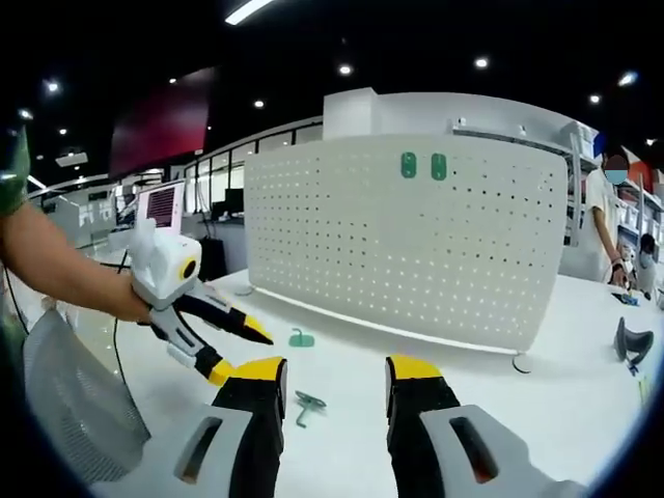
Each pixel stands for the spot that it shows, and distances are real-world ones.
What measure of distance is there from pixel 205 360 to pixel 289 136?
4.38 m

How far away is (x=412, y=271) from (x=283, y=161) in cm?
35.7

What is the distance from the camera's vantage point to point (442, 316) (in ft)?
1.17

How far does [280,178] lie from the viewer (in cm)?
46.5

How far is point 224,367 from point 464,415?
0.683ft

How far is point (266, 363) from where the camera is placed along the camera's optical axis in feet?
0.31

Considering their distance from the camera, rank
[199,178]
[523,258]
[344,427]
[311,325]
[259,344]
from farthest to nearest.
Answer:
[199,178] → [311,325] → [259,344] → [523,258] → [344,427]

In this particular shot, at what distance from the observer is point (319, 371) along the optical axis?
1.006 feet

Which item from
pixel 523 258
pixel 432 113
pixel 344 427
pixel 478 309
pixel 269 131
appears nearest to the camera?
pixel 344 427

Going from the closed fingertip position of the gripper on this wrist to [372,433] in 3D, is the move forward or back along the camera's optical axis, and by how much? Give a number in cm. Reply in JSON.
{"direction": "forward", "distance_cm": 6.8}

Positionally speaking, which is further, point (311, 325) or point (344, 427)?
point (311, 325)

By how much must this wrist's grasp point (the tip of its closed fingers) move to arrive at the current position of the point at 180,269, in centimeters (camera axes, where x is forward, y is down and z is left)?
(4.2, -4.4, 15.9)

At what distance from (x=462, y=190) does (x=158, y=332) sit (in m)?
0.44

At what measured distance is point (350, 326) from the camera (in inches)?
17.13

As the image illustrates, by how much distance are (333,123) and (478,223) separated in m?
2.87

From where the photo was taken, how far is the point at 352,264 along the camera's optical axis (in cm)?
42.4

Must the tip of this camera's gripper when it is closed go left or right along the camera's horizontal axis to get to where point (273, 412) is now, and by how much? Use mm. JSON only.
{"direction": "left", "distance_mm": 32}

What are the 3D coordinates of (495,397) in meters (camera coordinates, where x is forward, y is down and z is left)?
(0.208, 0.209, -0.237)

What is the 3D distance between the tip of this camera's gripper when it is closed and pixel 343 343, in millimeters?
272

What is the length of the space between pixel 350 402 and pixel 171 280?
10.20 inches

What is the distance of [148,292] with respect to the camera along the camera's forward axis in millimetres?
151

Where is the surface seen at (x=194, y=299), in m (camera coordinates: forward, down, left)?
(0.214, 0.049, 0.164)

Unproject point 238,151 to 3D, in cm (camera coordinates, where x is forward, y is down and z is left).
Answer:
(454.5, -256.5, 238.0)

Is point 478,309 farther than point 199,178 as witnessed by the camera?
No

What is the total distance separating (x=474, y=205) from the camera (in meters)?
0.29

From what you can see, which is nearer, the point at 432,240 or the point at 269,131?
the point at 432,240

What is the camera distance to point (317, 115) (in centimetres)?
333.8
